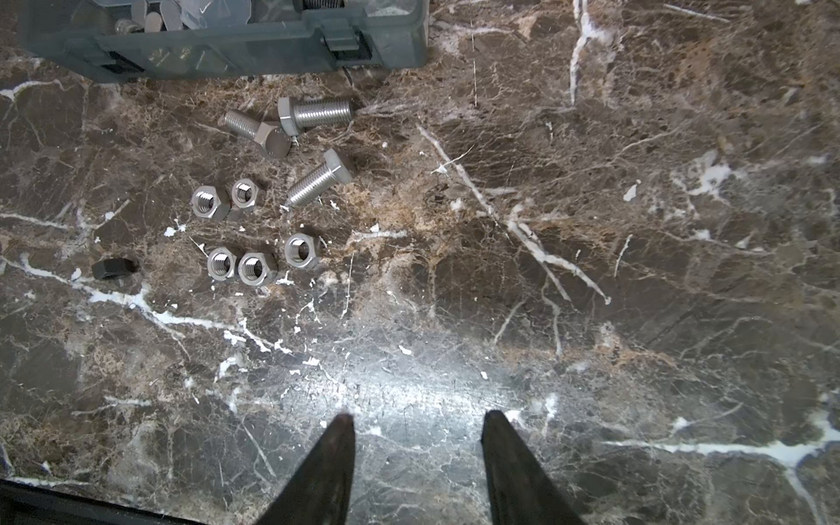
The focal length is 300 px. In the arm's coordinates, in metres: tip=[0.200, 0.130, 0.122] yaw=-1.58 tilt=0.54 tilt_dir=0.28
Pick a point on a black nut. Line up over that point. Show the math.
Black nut: at (112, 268)
Where the gripper would land: (447, 345)
Gap right in the picture ≈ -0.265 m
Gap up in the picture ≈ 0.049 m
Picture right, in the arm's axes = (cos(yaw), sin(yaw)) = (cos(-1.58), sin(-1.58)) = (-0.009, -1.000)
Picture up, in the arm's axes = (-sin(yaw), cos(yaw)) = (1.000, -0.009)
Move = gap right × picture right + gap up × picture up = -0.265 × (-0.009, -1.000) + 0.049 × (1.000, -0.009) = (0.051, 0.265) m
Goal = tip + move = (0.200, 0.130) + (0.051, 0.265) = (0.251, 0.395) m
Distance to move = √(0.051² + 0.265²) = 0.270 m
Lined up before moving (within 0.02 m)? 0.270 ≥ 0.02, so no
